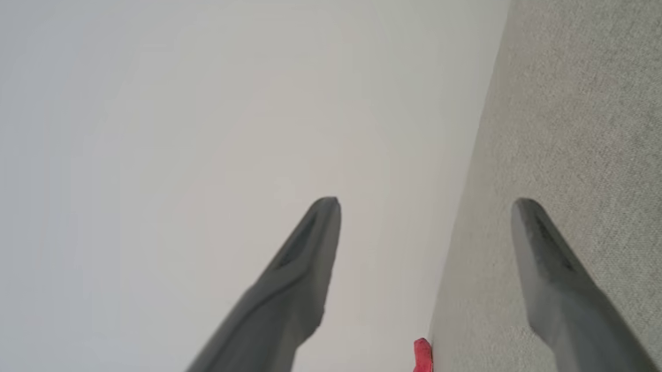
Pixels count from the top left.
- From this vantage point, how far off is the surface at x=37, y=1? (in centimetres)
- 55.1 cm
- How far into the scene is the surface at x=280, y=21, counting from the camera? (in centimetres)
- 54.3 cm
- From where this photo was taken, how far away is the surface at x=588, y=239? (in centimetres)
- 18.8 cm
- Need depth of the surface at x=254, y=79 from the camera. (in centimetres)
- 58.2 cm
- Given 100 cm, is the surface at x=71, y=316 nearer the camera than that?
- Yes
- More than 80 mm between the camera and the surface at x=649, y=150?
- Yes
